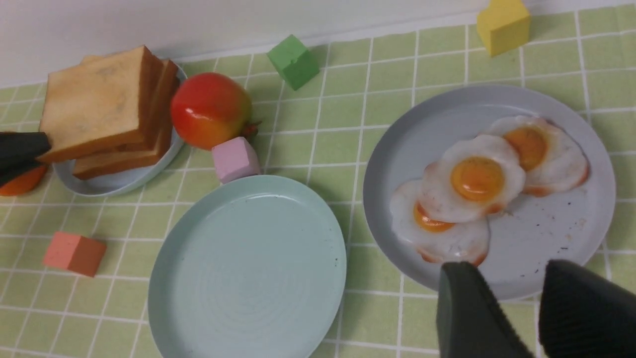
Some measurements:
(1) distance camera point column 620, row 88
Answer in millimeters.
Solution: Approximately 372 mm.
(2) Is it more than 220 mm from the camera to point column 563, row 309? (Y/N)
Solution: N
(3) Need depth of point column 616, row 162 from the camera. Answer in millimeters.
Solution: The depth is 347 mm.
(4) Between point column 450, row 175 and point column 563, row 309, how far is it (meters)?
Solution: Around 0.274 m.
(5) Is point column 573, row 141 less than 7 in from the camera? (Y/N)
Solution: N
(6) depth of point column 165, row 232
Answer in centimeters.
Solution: Close to 45.9 cm.
